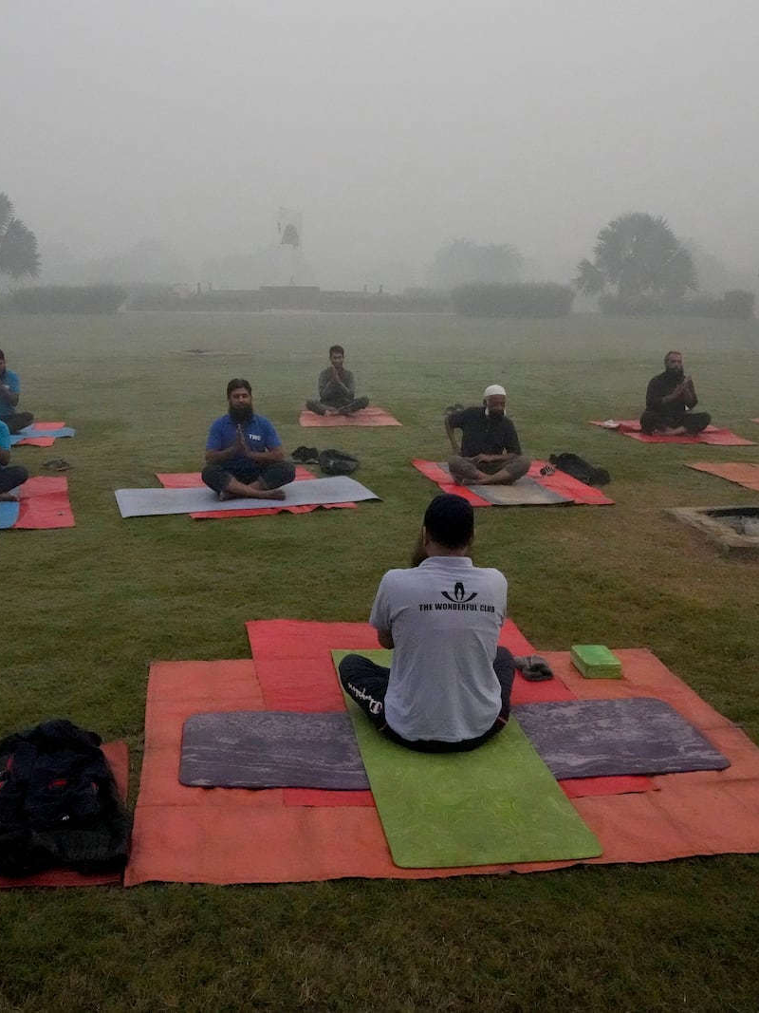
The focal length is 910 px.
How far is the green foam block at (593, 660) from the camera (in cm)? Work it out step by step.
Opposite edges: (571, 661), (621, 662)
Real span ~ 29.7 cm
Span in pixels = sqrt((621 - 571)**2 + (662 - 661)**2) = 50 px
Depth = focal length * real span / span in pixels = 910 * 29.7 / 50 = 540.5 cm
